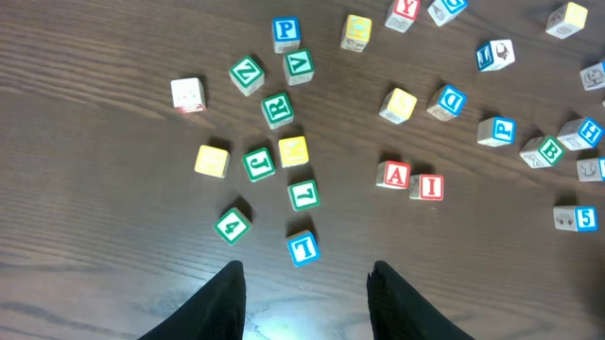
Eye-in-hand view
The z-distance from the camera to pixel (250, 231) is 367 mm.
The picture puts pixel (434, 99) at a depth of 395 mm.
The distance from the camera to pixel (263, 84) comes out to 383 mm.
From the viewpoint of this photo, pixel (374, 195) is 389 mm away.
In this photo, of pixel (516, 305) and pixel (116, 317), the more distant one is pixel (516, 305).
